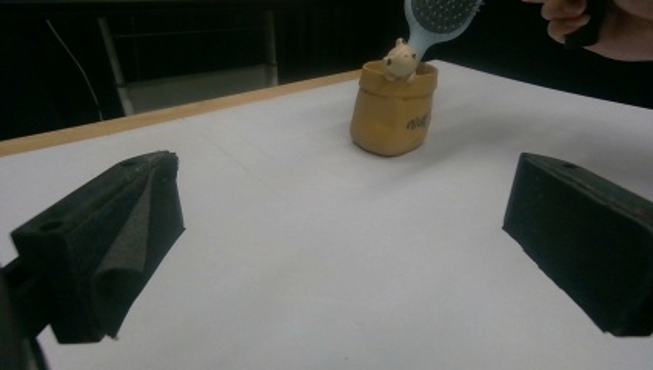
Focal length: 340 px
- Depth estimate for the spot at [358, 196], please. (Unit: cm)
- 27.4 centimeters
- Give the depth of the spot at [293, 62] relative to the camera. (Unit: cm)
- 200.2 centimeters
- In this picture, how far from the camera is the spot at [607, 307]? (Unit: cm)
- 6.7 centimeters
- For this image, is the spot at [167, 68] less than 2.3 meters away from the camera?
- yes
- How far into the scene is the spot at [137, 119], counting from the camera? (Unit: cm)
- 41.9 centimeters
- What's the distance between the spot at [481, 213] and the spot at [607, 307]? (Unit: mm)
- 204 millimeters
